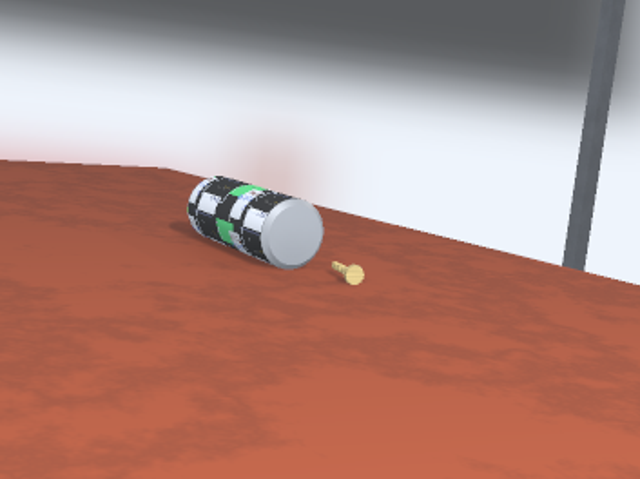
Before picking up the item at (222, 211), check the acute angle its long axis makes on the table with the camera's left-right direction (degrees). 58
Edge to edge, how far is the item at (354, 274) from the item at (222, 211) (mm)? 17
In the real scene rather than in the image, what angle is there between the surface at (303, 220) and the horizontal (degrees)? 90
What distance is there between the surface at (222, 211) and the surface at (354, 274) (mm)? 130
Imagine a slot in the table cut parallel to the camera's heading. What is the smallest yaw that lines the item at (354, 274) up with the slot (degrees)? 25
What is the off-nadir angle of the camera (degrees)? 82
